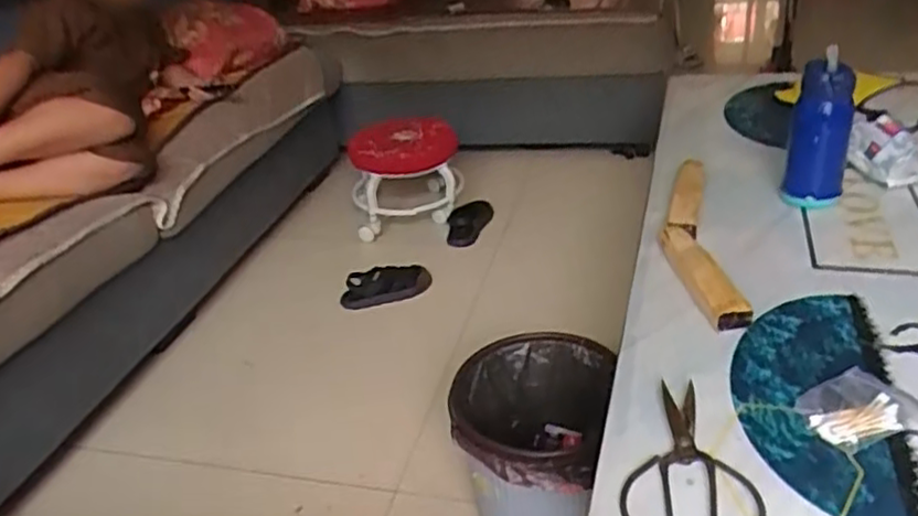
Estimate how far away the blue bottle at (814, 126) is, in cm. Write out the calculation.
Opposite edges: (835, 44), (807, 208)
True span ≈ 23.8 cm
Apparent span = √((835 − 807)² + (208 − 44)²) = 166 px
Focal length ≈ 730 px
Depth = focal length × true span ÷ apparent span = 730 × 23.8 ÷ 166 = 104.7 cm
